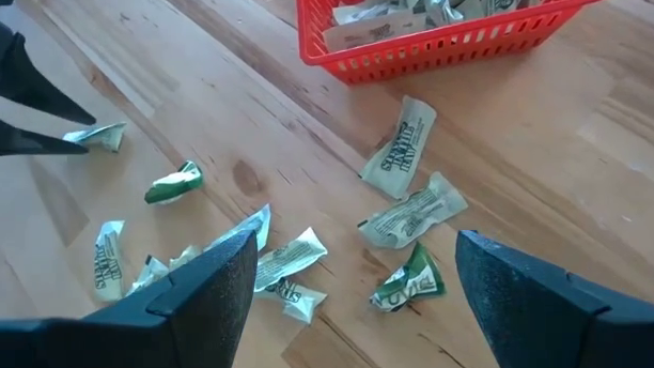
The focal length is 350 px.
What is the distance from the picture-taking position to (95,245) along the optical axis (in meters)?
0.28

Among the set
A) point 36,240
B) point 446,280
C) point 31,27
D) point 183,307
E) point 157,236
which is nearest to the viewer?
point 183,307

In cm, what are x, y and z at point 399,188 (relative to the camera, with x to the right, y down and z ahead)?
(4.6, 0.3, 22.1)

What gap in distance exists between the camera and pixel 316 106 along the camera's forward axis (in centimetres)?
24.9

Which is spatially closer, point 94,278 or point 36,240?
point 94,278

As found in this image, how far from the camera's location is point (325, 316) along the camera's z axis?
0.22 m

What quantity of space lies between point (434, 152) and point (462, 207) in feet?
0.12

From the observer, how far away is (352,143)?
0.777ft

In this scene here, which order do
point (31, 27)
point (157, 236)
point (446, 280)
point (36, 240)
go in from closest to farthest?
point (446, 280), point (157, 236), point (36, 240), point (31, 27)

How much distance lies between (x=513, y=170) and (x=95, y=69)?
1.178 feet

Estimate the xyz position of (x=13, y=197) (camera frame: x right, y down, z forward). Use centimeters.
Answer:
(-28.9, 1.2, 31.9)

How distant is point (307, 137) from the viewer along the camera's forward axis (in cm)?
24.7

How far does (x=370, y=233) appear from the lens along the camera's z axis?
0.22m

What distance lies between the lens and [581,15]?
0.21 metres

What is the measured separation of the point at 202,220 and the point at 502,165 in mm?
208

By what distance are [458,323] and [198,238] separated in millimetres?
185

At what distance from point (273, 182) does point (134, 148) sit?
13.3 cm

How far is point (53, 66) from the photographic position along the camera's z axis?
1.107 feet

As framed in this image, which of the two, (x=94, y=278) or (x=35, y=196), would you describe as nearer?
(x=94, y=278)

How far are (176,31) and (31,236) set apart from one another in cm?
22.0

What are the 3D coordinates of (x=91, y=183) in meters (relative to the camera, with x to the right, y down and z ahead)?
(-0.201, 0.000, 0.296)

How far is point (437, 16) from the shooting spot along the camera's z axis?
0.19 metres

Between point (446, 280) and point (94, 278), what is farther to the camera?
point (94, 278)
